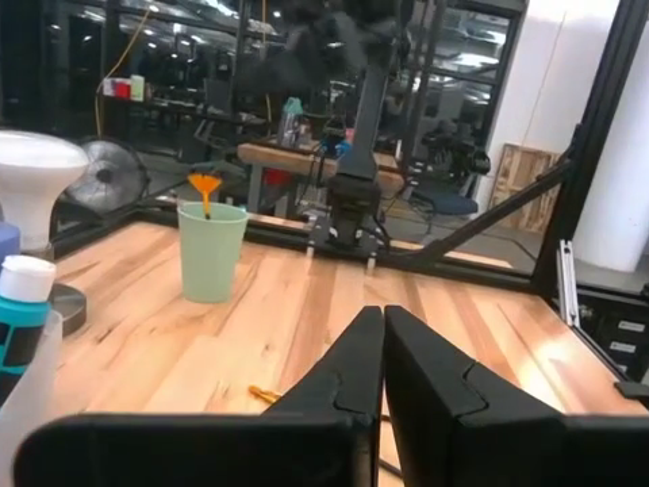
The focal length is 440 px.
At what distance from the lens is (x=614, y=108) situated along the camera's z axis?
2.187 feet

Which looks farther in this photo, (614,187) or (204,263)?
(614,187)

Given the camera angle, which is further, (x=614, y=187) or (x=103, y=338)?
(x=614, y=187)

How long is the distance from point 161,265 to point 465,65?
14.589ft

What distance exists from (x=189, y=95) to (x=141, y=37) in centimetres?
62.4

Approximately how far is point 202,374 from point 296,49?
0.325 metres

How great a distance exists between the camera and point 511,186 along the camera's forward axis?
4540 millimetres

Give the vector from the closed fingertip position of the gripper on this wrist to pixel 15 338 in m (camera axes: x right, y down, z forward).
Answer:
(-0.196, 0.035, 0.153)

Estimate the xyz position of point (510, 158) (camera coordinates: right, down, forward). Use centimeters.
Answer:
(193.9, -87.9, 446.2)

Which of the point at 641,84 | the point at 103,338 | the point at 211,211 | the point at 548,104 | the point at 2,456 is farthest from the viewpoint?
the point at 548,104

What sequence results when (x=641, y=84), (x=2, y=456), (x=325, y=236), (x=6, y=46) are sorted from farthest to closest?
(x=6, y=46) > (x=641, y=84) > (x=325, y=236) > (x=2, y=456)

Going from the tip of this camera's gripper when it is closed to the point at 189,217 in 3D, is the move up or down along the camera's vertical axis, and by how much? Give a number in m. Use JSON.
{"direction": "up", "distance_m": 0.049}

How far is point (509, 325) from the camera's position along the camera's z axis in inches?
24.13

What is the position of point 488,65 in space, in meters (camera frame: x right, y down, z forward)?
(1.639, -1.771, 4.279)

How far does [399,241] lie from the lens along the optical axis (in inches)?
34.35

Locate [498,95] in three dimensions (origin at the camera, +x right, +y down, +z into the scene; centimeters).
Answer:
(174.7, -148.7, 430.9)

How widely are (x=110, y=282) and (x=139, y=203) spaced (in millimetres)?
286

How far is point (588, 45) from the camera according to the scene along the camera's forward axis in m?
4.004

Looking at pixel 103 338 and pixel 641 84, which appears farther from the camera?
pixel 641 84

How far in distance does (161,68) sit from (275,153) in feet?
8.565

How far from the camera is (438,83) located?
14.443ft

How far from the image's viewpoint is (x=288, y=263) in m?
0.704

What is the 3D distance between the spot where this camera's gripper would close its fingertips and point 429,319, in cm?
50.5

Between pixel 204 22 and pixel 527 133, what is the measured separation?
3.259 metres

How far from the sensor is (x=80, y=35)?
3857mm

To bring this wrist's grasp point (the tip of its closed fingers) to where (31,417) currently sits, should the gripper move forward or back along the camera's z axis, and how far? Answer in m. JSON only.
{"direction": "forward", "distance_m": 0.184}

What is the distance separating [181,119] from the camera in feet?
12.490
